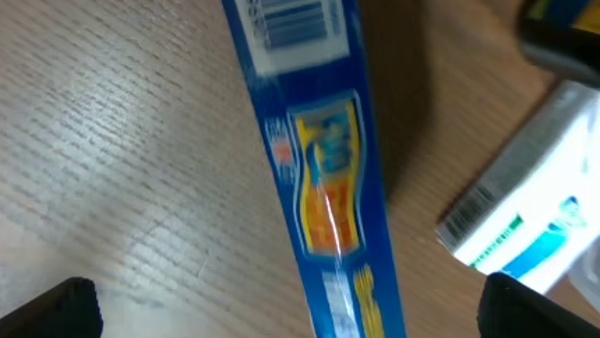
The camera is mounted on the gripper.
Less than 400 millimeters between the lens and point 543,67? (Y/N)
Y
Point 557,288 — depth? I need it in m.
0.254 meters
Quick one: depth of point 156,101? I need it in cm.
18.3 centimeters
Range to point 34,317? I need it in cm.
7.3 centimeters
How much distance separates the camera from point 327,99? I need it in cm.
8.3 centimeters
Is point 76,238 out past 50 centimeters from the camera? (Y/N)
N
